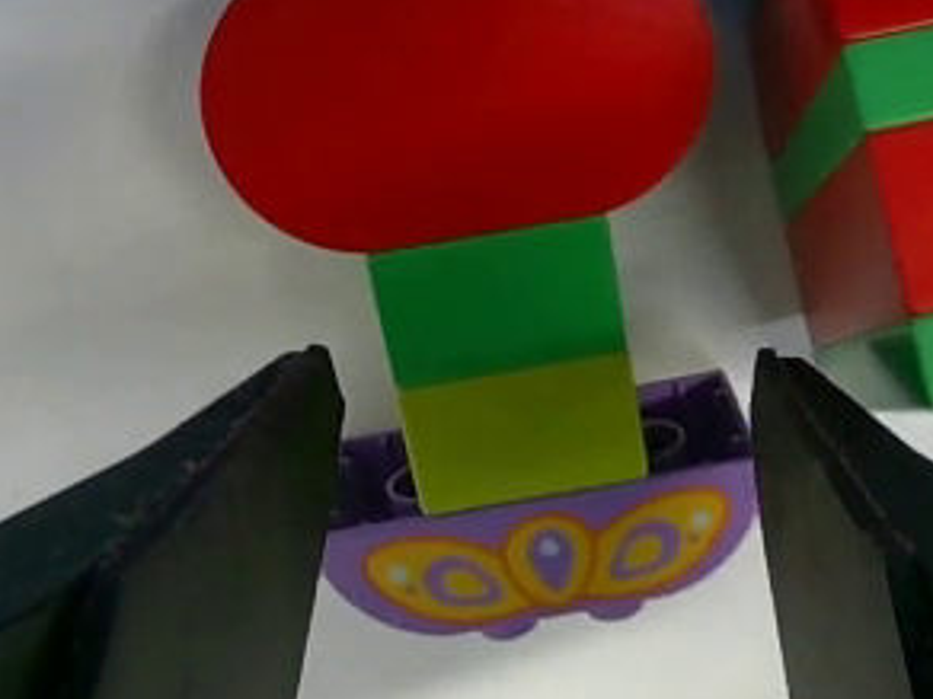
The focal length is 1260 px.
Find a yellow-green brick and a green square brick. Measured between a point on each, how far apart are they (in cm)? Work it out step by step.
Yellow-green brick: at (538, 432), depth ≈ 16.8 cm
Green square brick: at (516, 301), depth ≈ 16.3 cm
Difference across the image ≈ 1.8 cm
Depth difference = 16.8 − 16.3 = 0.5 cm
Straight-line distance = √(difference across the image² + depth difference²) = √(1.8² + 0.5²) = 1.9 cm
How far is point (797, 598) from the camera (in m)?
0.120
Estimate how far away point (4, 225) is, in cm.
18.4
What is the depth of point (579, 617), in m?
0.210
